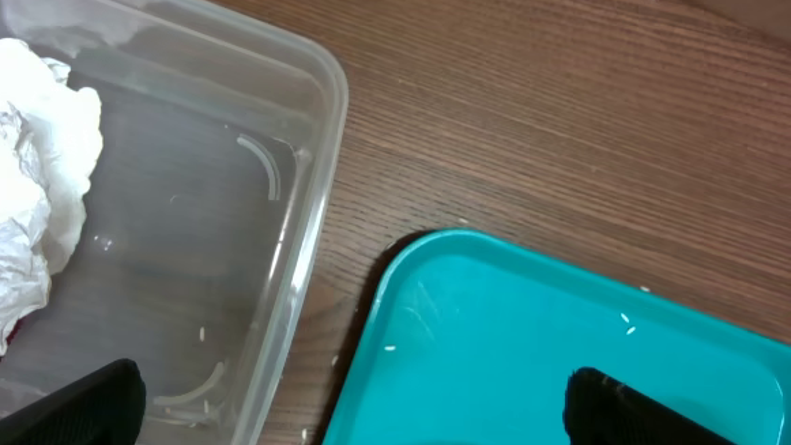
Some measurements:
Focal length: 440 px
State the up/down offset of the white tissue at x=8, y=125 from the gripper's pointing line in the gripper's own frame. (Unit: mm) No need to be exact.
30 mm up.

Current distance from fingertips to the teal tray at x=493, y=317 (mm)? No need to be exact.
186 mm.

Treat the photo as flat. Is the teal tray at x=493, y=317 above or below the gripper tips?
Above.

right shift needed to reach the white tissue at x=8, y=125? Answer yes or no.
No.

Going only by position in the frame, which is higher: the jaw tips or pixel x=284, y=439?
The jaw tips.

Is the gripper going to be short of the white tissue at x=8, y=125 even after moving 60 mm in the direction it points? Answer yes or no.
Yes.

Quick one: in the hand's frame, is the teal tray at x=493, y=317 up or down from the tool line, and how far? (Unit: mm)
90 mm down.

